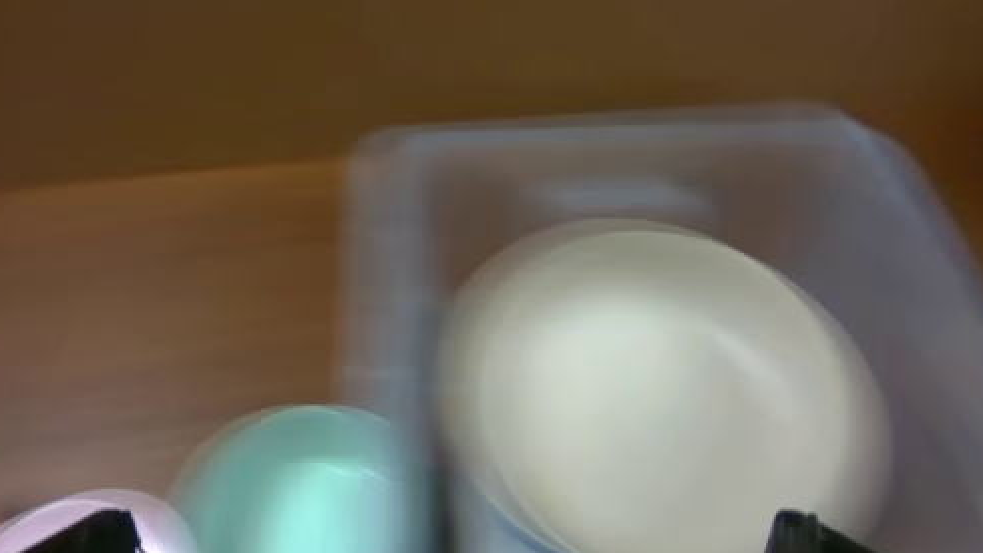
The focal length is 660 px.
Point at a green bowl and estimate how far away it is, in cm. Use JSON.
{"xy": [290, 499], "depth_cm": 38.3}
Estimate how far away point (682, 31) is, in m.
0.487
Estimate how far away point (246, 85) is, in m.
0.492
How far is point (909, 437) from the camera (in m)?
0.392
